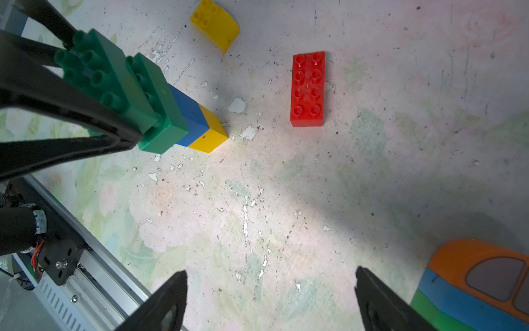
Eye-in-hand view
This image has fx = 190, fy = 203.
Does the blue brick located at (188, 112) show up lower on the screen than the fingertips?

No

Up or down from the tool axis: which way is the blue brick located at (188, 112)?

Up

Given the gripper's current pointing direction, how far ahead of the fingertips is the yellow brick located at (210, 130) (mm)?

121 millimetres

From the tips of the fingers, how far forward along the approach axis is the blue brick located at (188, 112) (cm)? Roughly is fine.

10 centimetres

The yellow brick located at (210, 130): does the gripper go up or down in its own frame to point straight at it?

Up

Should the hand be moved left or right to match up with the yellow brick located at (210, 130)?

Left

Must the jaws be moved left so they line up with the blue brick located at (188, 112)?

Yes

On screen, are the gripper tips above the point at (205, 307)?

Yes

